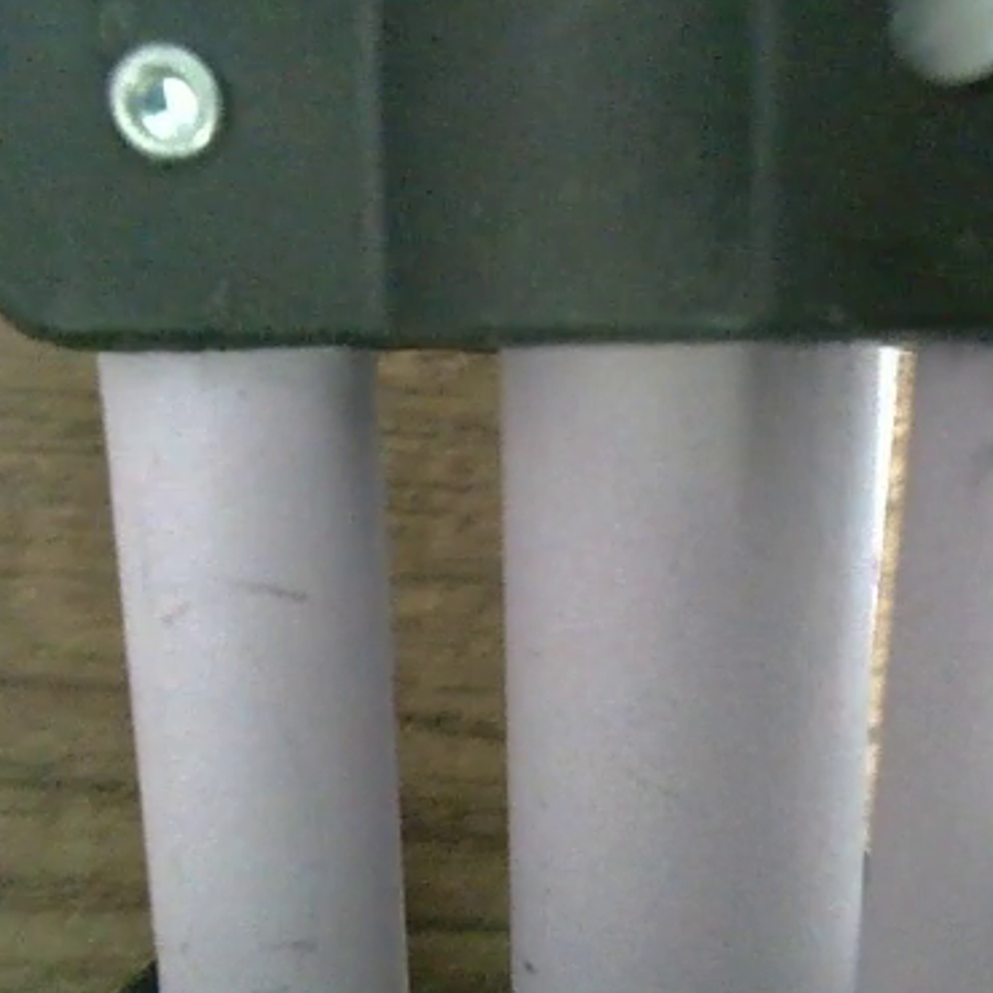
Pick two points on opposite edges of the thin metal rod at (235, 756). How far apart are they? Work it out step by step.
True span ≈ 1.5 cm
Opposite edges: (140, 764), (394, 744)
Apparent span = sqrt((394 - 140)^2 + (764 - 744)^2) = 255 px
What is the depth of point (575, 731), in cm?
5.5
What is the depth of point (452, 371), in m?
0.099
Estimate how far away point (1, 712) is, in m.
0.089
